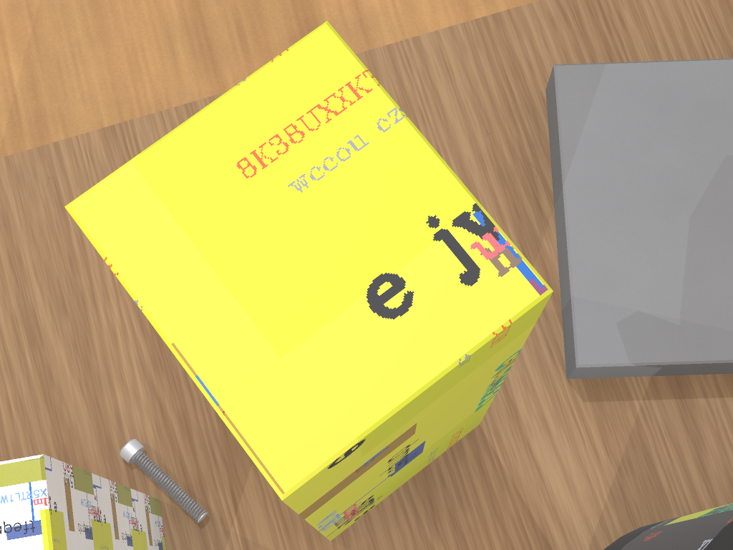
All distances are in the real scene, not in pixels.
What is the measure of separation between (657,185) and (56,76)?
0.753 feet

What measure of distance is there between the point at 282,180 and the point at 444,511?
8.28 inches

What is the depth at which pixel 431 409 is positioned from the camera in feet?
0.90

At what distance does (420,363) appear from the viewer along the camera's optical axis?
233 mm

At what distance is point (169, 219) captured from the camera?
241 millimetres

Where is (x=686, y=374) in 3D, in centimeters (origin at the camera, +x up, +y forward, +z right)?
(-3.6, 43.1, 11.4)

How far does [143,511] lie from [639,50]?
25.1 centimetres

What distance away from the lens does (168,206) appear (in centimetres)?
24.2

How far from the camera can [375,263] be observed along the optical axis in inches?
9.37

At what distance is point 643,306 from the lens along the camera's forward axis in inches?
16.29

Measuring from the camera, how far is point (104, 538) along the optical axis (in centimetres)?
32.8

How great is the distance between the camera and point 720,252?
418 millimetres

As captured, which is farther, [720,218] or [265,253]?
[720,218]

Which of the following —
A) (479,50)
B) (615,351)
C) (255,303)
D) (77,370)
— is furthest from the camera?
(479,50)

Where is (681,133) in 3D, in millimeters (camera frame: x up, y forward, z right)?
(50, 429, 112)

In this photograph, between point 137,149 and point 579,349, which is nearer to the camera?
point 579,349

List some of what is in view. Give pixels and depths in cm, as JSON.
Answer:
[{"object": "box", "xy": [319, 278], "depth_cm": 23.8}]

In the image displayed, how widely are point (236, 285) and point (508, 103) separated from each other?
245 millimetres
